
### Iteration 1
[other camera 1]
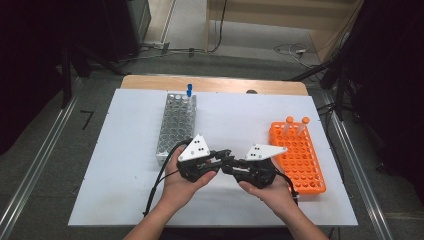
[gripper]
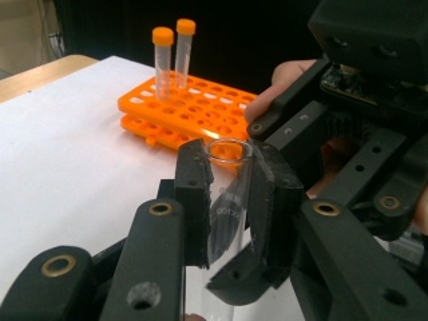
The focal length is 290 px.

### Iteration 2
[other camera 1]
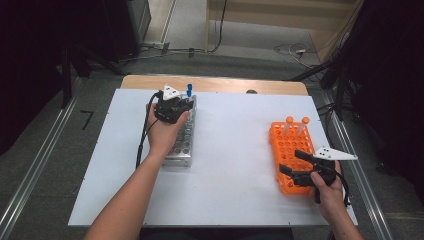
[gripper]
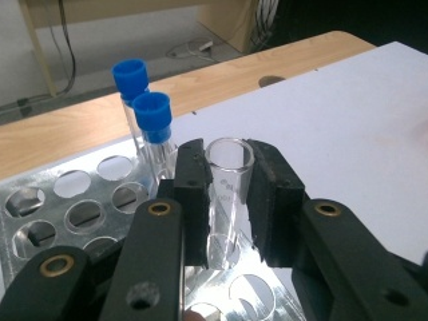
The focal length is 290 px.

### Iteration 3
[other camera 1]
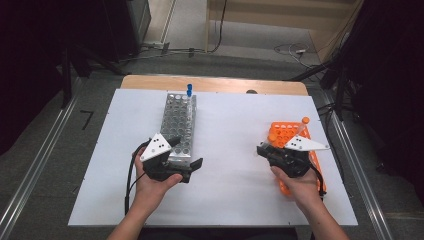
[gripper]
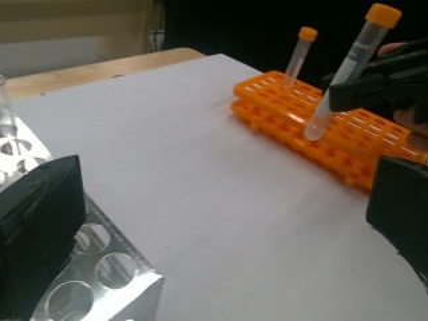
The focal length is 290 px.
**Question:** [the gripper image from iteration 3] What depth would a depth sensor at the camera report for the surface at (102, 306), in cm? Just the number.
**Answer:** 12.4

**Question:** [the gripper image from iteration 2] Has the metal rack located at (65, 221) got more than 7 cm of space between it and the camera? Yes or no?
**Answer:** yes

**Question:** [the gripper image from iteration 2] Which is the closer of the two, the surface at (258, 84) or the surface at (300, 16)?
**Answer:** surface at (258, 84)

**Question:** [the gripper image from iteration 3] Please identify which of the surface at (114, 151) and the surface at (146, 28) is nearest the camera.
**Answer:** surface at (114, 151)

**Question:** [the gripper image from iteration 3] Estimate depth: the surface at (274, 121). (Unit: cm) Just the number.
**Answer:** 40.3

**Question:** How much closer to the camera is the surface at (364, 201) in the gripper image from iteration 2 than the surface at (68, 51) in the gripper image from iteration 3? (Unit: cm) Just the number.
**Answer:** 186.4

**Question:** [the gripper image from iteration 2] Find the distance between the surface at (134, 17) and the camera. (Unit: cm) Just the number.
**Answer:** 212.9

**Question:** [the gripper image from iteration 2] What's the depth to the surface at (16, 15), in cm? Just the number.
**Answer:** 204.6

